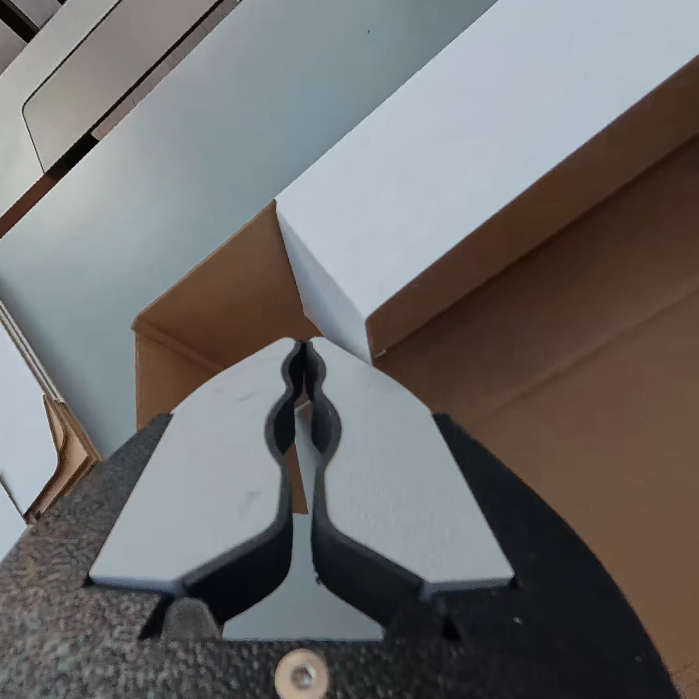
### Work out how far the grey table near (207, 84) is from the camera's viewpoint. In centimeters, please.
Approx. 30.2 centimeters

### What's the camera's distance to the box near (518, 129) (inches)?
Approx. 4.1 inches

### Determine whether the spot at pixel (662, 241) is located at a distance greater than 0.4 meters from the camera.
No

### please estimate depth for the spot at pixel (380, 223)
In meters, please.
Approx. 0.109 meters

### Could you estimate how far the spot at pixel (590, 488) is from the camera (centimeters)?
Approx. 17.2 centimeters

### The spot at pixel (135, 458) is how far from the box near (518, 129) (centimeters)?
Approx. 10.7 centimeters

